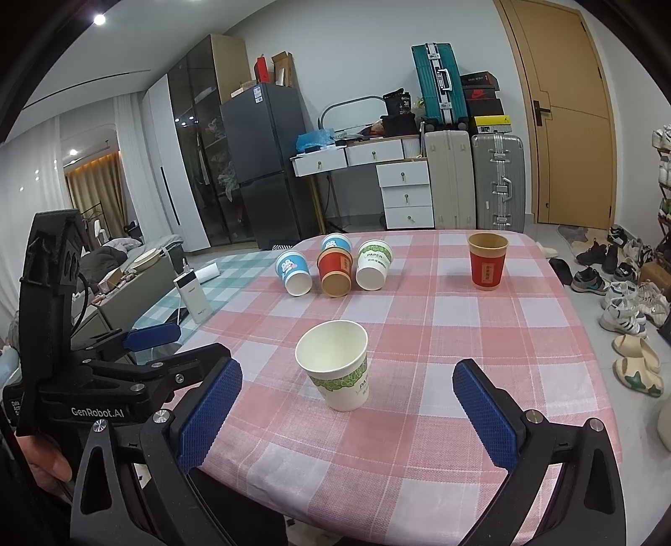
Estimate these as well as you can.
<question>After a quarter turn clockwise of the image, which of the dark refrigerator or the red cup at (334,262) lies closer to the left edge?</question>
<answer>the red cup</answer>
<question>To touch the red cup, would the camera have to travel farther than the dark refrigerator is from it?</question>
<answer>no</answer>
